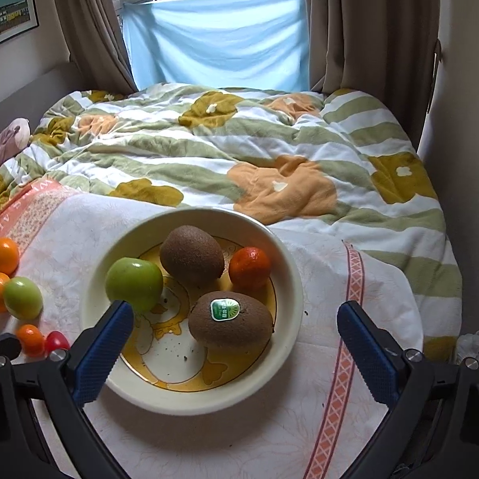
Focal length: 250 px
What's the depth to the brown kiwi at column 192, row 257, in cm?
approx. 20.6 centimetres
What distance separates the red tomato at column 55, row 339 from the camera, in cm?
approx. 17.7 centimetres
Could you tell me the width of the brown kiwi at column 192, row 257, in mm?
approx. 59 millimetres
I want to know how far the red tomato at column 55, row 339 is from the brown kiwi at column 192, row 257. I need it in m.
approx. 0.167 metres
